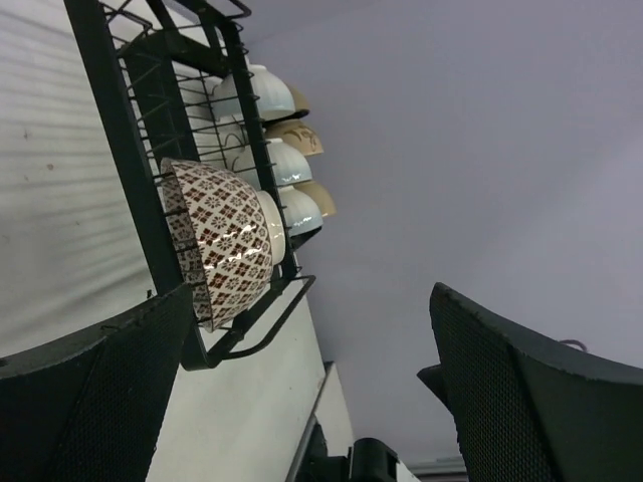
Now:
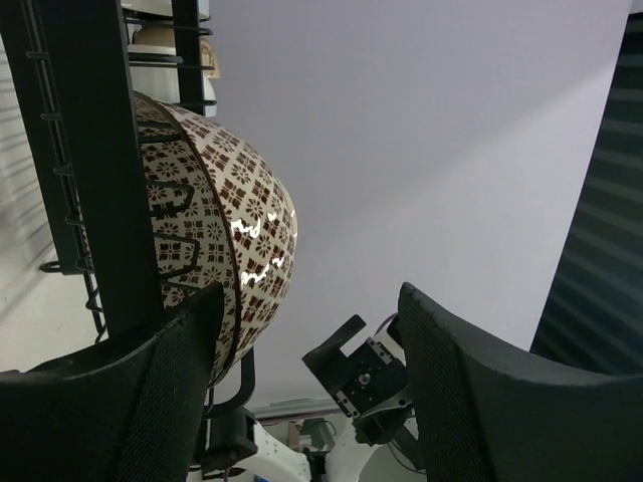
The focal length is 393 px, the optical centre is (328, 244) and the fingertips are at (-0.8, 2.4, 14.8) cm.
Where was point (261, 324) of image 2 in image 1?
[233, 292]
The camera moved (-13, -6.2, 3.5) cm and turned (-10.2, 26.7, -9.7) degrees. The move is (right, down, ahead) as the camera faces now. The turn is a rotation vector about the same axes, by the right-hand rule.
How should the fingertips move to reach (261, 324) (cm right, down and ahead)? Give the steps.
In image 1: (233, 292)
Lens distortion: small
Corrected for the turn = (233, 292) rotated by (10.2, -26.7, 9.7) degrees = (-7, 184)
Shift in x = -7 - 261 = -268 px
Pixels from centre = -7 - 328 = -335 px
Depth = (focal length × move right - pixels from centre × move ahead) / shift = (393 × (-13) - (-335) × 3.5) / (-268) = (-5109 - (-1172.5)) / (-268) = -3936.5 / (-268) = 14.7 cm
Right of the camera = (x - centre x) × depth / focal length = (261 - 328) × 14.7 / 393 = -2.5 cm
Down from the camera = (y - centre y) × depth / focal length = (324 - 244) × 14.7 / 393 = 3.0 cm
Offset = (right, down, depth) - fingertips = (-2.5, 3.0, 14.7) - (-0.8, 2.4, 14.8) = (-1.7, 0.6, -0.1) cm
Is that point where the fingertips would close? yes
